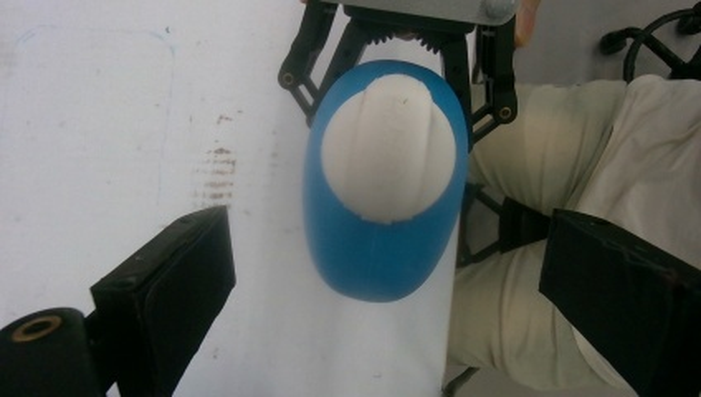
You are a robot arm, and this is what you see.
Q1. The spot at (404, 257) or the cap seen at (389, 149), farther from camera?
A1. the spot at (404, 257)

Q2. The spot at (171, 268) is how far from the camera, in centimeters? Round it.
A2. about 7 cm

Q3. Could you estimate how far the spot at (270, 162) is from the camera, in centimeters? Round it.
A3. about 36 cm

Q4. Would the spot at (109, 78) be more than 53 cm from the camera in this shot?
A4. nope

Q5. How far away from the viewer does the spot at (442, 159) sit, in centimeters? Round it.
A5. about 10 cm

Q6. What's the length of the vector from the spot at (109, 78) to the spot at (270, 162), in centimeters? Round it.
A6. about 19 cm

